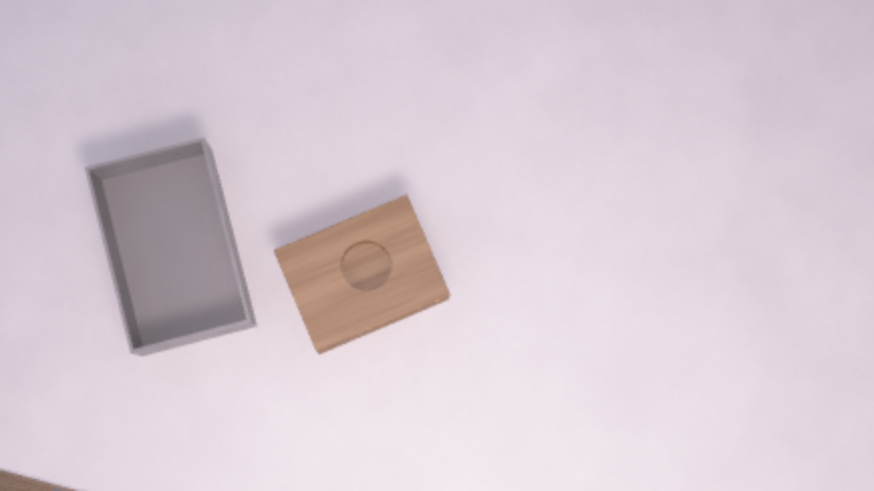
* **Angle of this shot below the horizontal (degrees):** 81°
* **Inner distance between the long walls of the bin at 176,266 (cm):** 7.1 cm
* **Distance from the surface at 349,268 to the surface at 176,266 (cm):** 11.3 cm
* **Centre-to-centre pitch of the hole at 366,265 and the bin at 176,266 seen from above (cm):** 12.3 cm
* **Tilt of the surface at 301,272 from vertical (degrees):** 90°
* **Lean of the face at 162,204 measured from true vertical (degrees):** 90°
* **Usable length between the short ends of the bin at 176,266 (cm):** 11.4 cm
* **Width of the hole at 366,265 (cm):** 3.1 cm
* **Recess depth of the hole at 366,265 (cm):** 1.0 cm
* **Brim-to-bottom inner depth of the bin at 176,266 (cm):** 2.9 cm
